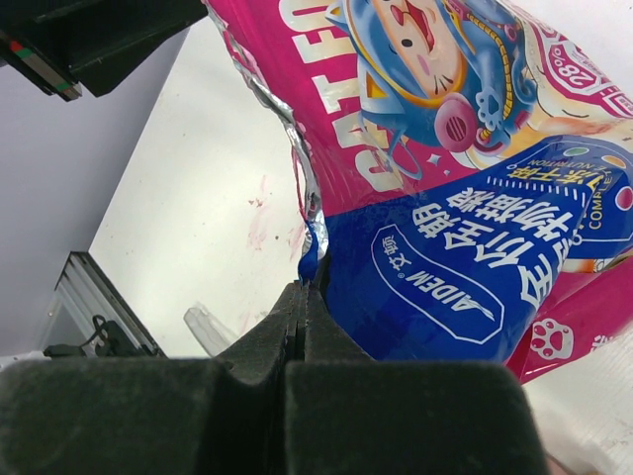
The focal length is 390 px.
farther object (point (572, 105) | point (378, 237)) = point (572, 105)
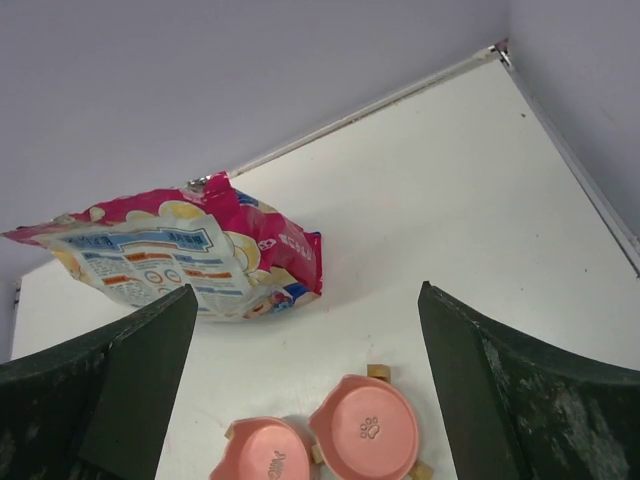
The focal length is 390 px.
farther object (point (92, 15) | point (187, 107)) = point (187, 107)
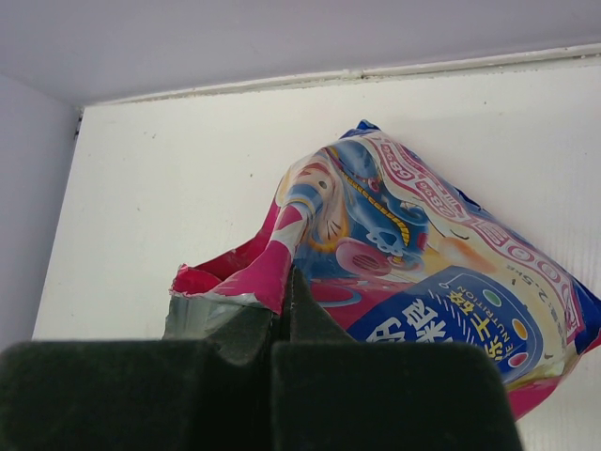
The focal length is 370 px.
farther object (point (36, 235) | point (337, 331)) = point (36, 235)
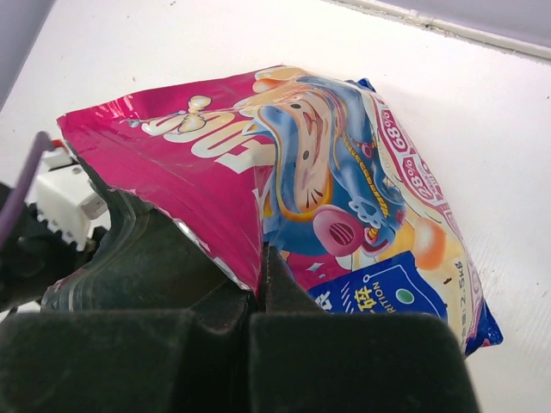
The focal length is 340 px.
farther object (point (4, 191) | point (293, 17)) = point (293, 17)
